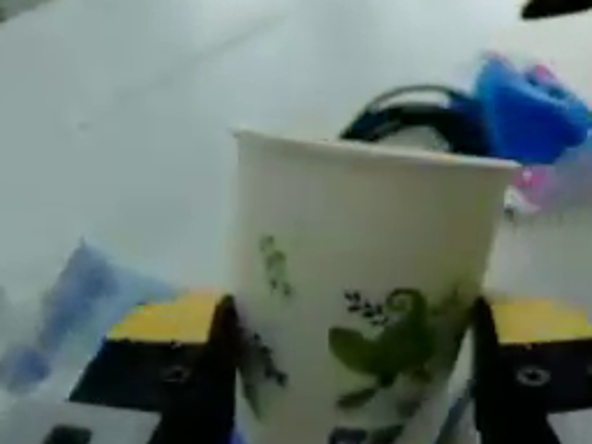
Give the depth of the spot at pixel 489,15 relative to the camera. In m, please. Just the number.
0.466
What's the spatial distance between the spot at pixel 576,52 and the spot at pixel 391,137? In m, please. Just the number.
0.213
Tell me if the spot at pixel 576,91 is farther away than the spot at pixel 116,271. (Y/N)
Y.
Estimate how far from the lens the spot at pixel 442,116 is. In m, please. Just the number.
0.325
What's the z-distance of the spot at pixel 19,63 from the camera? In m, please. Just the number.
0.593
From this vantage point, how far off is the spot at pixel 391,137? In m, please. Just the number.
0.339
Work out how far the spot at pixel 576,52 is from the camera's viewpoint. In m, please. Just the number.
0.379
